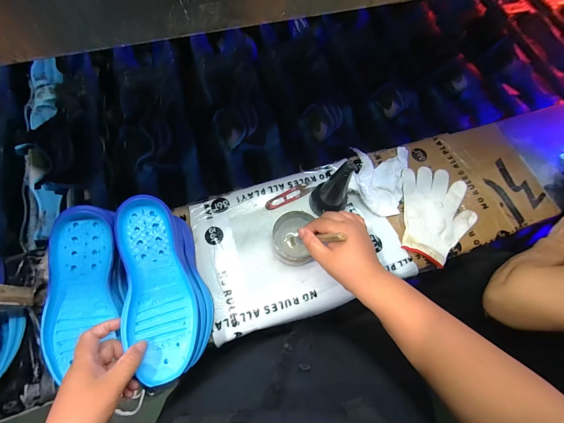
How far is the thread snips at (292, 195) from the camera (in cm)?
50.5
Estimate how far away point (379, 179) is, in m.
0.511
